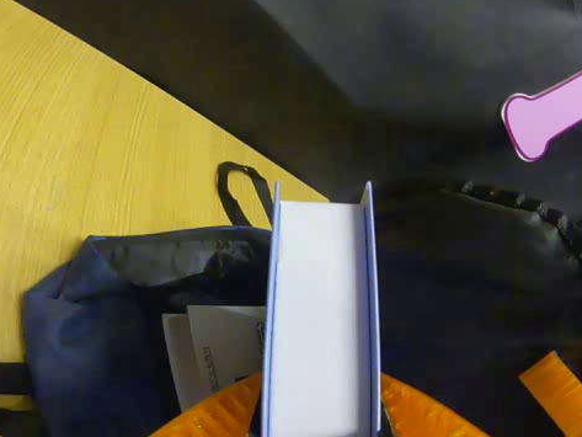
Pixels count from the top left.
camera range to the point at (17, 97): 10 inches
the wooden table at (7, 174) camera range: 9 inches
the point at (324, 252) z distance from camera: 6 inches
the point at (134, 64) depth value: 16 inches
